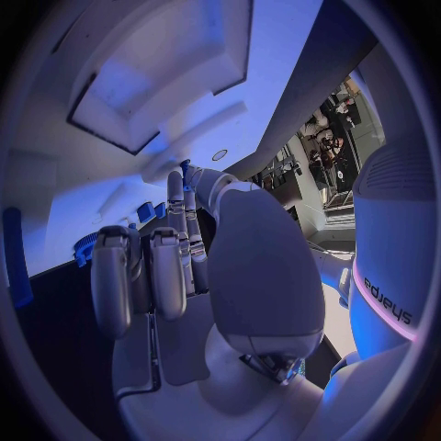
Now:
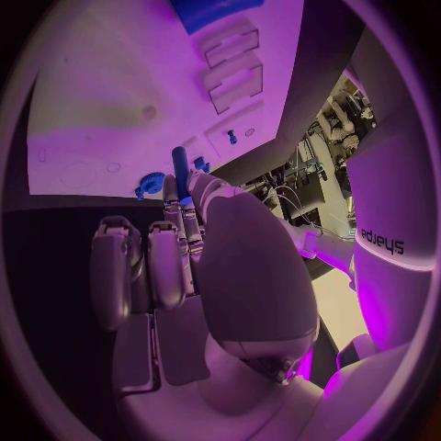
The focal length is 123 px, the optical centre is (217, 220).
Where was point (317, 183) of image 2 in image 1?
[293, 180]
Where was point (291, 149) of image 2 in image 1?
[271, 157]
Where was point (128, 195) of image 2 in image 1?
[70, 259]
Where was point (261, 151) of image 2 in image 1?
[236, 166]
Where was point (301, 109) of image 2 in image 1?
[294, 113]
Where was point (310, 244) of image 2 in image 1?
hidden
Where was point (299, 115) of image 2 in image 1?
[289, 120]
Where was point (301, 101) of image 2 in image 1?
[297, 103]
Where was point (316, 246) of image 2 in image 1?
hidden
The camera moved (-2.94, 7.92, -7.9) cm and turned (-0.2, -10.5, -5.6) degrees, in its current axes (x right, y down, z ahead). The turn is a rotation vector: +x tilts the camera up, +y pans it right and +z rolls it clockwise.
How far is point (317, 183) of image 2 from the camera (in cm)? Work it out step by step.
Same point in image 1: (293, 180)
Lens distortion: too large to triangulate
Depth by eye ≈ 115.4 cm
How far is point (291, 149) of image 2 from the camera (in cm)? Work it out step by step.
Same point in image 1: (271, 157)
Lens distortion: too large to triangulate
Depth by eye ≈ 43.8 cm
